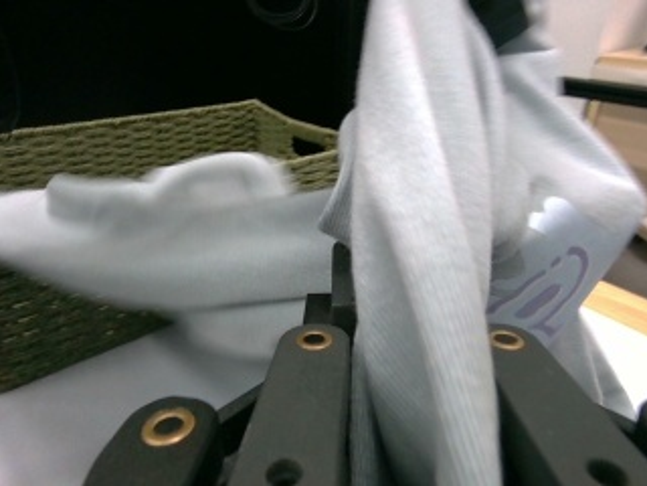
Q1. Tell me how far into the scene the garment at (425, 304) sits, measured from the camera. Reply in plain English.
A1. The camera depth at the garment at (425, 304) is 67 millimeters.

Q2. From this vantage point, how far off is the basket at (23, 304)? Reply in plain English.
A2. The camera depth at the basket at (23, 304) is 312 millimeters.

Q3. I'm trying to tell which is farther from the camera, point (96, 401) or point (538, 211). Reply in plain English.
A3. In terms of distance to the camera, between point (96, 401) and point (538, 211) the larger belongs to point (96, 401).

